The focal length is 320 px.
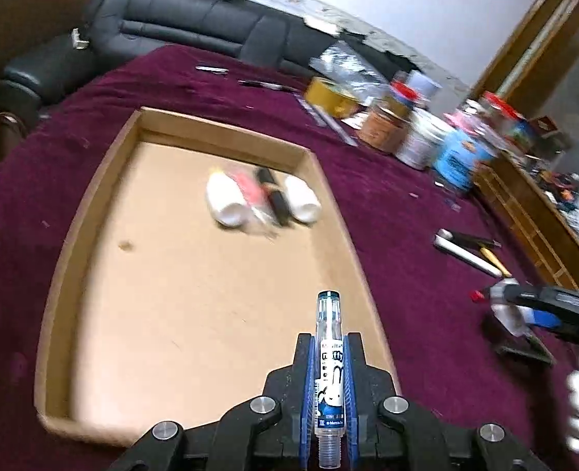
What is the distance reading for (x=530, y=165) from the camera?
1176mm

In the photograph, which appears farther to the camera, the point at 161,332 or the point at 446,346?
the point at 446,346

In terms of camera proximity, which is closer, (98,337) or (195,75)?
(98,337)

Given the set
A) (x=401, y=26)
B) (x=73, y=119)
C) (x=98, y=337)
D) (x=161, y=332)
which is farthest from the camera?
(x=401, y=26)

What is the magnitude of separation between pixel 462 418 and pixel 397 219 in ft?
0.863

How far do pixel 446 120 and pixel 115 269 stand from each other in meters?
0.742

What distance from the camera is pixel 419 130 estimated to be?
53.4 centimetres

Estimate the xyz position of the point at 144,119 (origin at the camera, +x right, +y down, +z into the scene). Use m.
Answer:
(-0.152, -0.121, 0.288)

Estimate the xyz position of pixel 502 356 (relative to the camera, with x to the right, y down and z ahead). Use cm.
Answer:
(25.1, 14.1, 29.3)

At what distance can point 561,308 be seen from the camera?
0.620 ft

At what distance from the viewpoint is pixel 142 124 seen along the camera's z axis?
0.953ft

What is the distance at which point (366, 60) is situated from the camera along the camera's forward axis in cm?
138.4

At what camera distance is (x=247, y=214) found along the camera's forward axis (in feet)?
0.925

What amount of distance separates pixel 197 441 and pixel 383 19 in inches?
73.34

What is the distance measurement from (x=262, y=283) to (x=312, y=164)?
0.157 m

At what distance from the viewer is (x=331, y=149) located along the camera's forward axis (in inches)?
18.66

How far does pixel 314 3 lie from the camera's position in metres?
1.304

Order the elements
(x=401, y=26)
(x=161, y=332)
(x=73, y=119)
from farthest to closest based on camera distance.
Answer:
(x=401, y=26), (x=73, y=119), (x=161, y=332)

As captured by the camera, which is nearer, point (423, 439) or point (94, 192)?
point (423, 439)

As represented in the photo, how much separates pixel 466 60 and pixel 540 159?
80.2 centimetres

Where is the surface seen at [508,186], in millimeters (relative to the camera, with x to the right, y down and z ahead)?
(929, -233, 1117)

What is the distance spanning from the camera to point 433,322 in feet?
0.949

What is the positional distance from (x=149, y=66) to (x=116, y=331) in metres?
0.456
